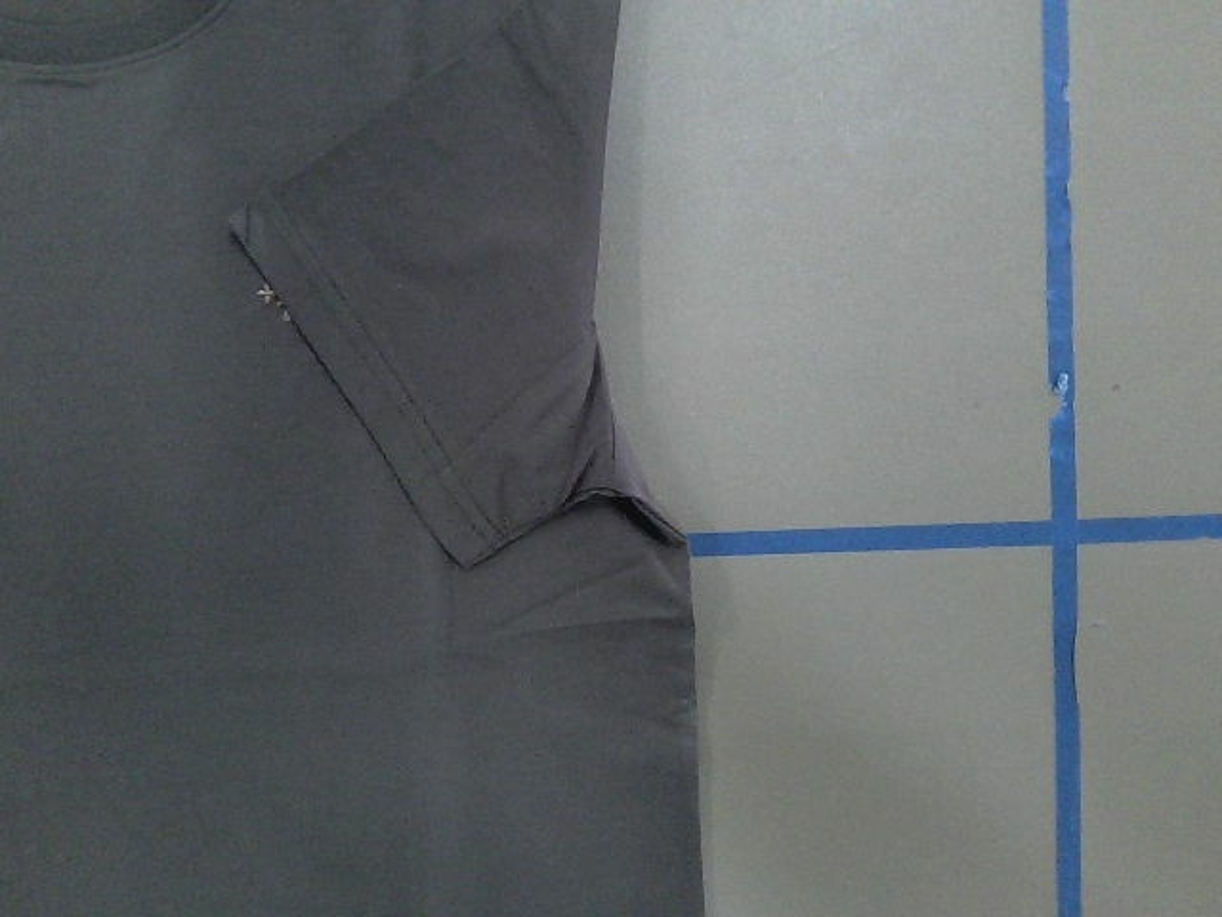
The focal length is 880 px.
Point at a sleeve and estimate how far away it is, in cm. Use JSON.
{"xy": [426, 253], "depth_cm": 36.1}
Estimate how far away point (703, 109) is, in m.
0.356
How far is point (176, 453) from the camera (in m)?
0.369
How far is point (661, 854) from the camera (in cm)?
36.5
